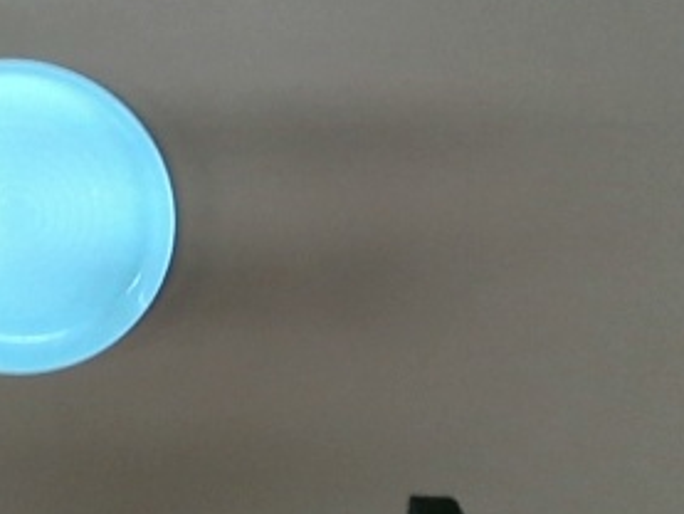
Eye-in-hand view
Q: Is the camera closer to the spot at pixel <534, 488> than to the spot at pixel <332, 60>?
A: no
Q: Estimate the true distance between the spot at pixel <534, 488> and the spot at pixel <539, 307>. Roughly is fine.
A: 12 centimetres
Q: The spot at pixel <221, 408> to the spot at pixel <529, 327>, how far? Roughly is fine.
A: 20 centimetres
Q: What is the true 3D distance from the spot at pixel <655, 122> to the spot at pixel <332, 60>? Roughly is fine.
A: 20 centimetres
Q: Compute the depth of the spot at pixel <529, 327> in camera coordinates. Roughly is fine.
A: 62 centimetres
